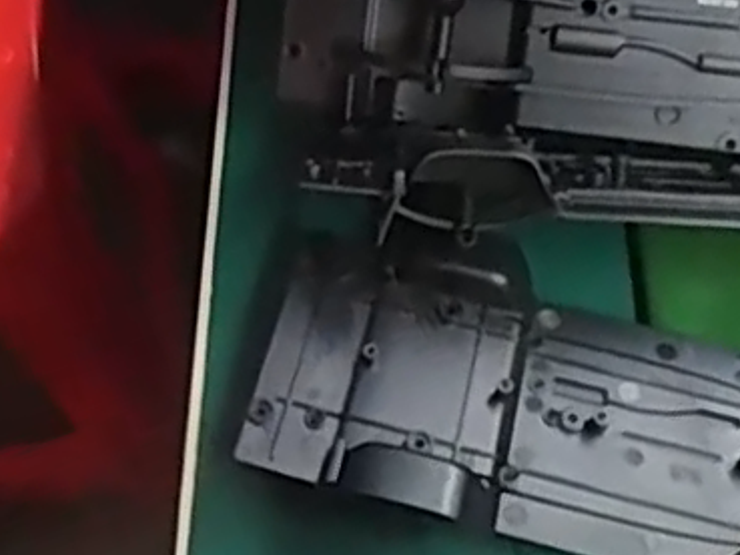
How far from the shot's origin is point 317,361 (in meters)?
0.31

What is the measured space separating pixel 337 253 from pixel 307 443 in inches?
2.31

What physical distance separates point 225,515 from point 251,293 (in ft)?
0.20

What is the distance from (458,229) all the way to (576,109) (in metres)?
0.05

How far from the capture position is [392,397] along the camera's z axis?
305 millimetres

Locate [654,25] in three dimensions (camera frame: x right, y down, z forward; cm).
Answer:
(7.6, -6.7, 30.6)

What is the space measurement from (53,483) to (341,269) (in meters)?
0.68

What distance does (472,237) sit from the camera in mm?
306

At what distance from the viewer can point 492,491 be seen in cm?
29.8

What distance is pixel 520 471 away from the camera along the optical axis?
30.2 centimetres

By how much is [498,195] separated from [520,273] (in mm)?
24

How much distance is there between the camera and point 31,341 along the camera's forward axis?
94.0cm

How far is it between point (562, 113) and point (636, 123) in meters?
0.02

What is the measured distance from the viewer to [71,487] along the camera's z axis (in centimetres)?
94.3

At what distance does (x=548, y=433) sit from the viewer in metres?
0.31

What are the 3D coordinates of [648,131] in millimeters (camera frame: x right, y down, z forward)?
(76, -40, 316)

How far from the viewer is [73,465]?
0.94m

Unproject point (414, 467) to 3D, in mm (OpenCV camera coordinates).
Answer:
(11, 46, 285)
